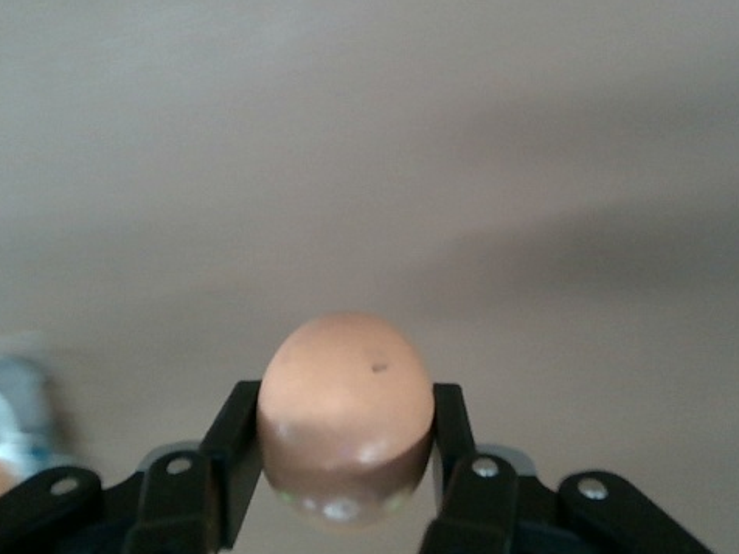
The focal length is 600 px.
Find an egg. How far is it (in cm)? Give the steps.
Position in the image: (346, 401)
Edge pixels: (344, 314), (344, 526)
Apparent size = 526 - 314 = 212 px
Physical size ≈ 4.9 cm
Depth = focal length · physical size / apparent size = 600 · 4.9 / 212 = 13.9 cm
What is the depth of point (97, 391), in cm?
35.0
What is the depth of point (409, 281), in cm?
31.1
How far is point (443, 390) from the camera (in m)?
0.151
